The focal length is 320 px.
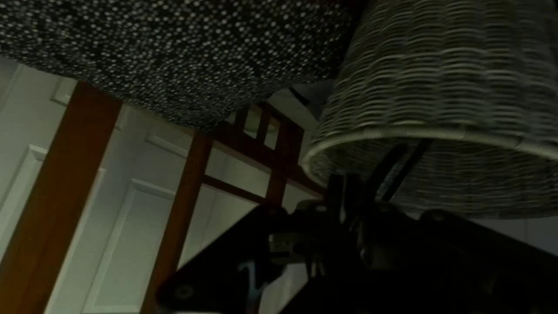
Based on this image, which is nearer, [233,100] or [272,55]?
[272,55]

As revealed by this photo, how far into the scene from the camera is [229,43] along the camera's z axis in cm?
37.1

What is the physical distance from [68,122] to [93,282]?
372 mm

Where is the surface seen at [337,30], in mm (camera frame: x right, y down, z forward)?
(70, -160, 400)

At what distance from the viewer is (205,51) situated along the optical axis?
14.90 inches

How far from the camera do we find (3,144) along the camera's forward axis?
561 millimetres

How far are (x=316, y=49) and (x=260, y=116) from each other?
1.800 feet

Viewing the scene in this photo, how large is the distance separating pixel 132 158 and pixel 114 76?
1.102 feet

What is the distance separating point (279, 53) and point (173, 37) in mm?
123

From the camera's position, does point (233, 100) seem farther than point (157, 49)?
Yes

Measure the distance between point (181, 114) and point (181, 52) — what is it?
0.608ft

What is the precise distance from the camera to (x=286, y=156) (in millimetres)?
987

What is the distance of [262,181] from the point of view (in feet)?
3.268

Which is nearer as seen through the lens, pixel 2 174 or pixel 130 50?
pixel 130 50

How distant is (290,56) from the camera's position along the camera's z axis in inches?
15.78

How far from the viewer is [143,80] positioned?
43.6 cm

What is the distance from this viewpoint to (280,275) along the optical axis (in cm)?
12.0

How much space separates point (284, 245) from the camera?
11.6 cm

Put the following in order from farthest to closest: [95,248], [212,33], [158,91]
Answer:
[95,248] → [158,91] → [212,33]

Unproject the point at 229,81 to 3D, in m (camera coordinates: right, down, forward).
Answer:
(-0.071, -0.106, 0.441)

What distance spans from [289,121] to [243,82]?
55.7 cm

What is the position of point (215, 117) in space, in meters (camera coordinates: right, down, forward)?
(-0.126, -0.077, 0.613)

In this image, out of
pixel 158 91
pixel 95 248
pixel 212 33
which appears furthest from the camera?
pixel 95 248
